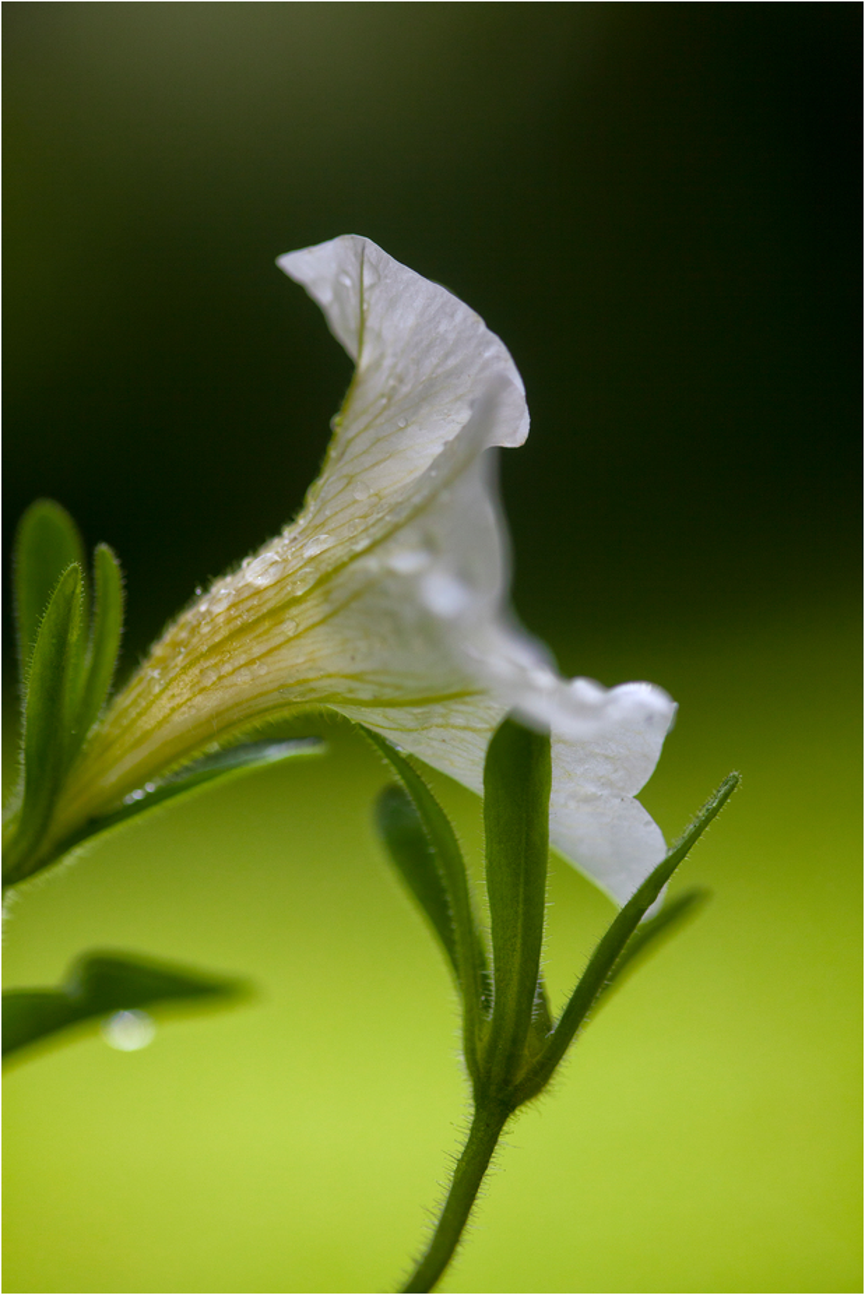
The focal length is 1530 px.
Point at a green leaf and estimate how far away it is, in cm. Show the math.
Pixel: (514, 887)
Edges: (509, 1083), (520, 725)
Size in the image = sqrt((520 - 509)^2 + (1083 - 725)^2) = 358 px
Real size ≈ 1.9 cm
Depth = focal length * real size / size in the image = 1530 * 1.9 / 358 = 8.1 cm
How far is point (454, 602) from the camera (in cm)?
7.1
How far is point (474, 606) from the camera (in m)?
0.070
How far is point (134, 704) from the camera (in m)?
0.095
